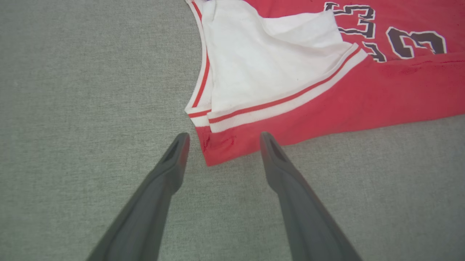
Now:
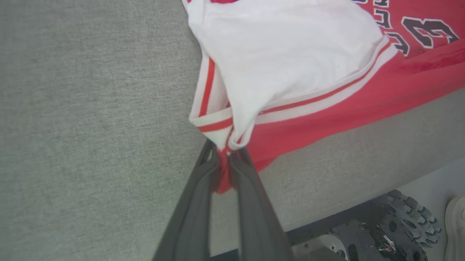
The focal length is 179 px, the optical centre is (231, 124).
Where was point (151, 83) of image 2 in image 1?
[190, 178]
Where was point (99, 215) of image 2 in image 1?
out of view
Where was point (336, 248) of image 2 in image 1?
out of view
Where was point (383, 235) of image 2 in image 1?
out of view
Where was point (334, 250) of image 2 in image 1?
out of view
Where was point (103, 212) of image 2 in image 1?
out of view
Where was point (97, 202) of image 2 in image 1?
out of view
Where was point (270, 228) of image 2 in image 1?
on the gripper
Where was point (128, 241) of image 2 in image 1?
out of view
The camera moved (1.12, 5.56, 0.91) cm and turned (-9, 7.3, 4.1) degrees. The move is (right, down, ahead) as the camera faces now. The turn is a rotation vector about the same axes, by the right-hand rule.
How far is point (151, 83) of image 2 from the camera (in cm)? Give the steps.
In image 1: (190, 178)
Lens distortion: small
Corrected for the turn = (190, 178) rotated by (9, -7.3, -4.1) degrees = (170, 153)
Parallax in y = 153 - 83 = 70 px
Pixels from centre = 153 - 124 = 29 px
Depth = (focal length * move down - pixels from centre * move ahead) / parallax = (179 * 5.56 - 29 * 0.91) / 70 = (995.24 - 26.39) / 70 = 968.85 / 70 = 13.8 cm
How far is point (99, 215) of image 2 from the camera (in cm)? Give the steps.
In image 1: out of view, so can't triangulate
Depth: about 12.4 cm
